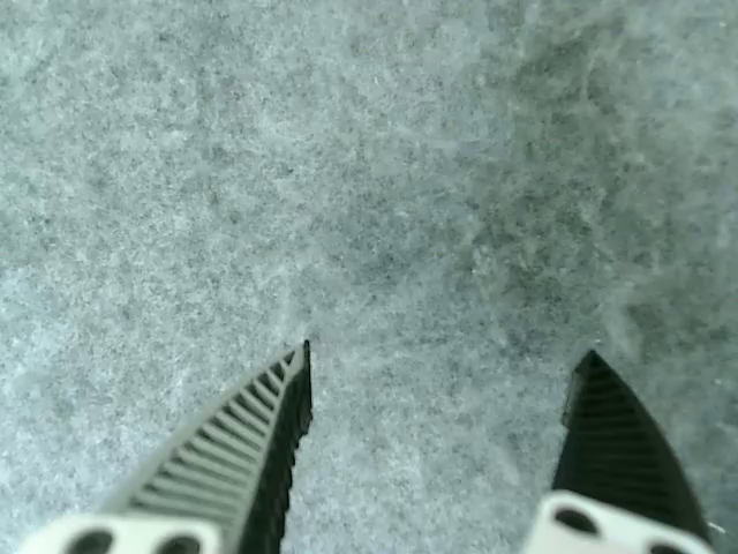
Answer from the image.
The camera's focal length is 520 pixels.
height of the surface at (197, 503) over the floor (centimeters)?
Measured up from the floor, the surface at (197, 503) is at 7.8cm.
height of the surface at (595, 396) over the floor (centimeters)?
The surface at (595, 396) is 4.0cm above the floor.
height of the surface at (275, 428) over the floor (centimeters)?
The surface at (275, 428) is 5.9cm above the floor.
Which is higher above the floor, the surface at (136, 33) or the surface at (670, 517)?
The one that's higher is the surface at (670, 517).
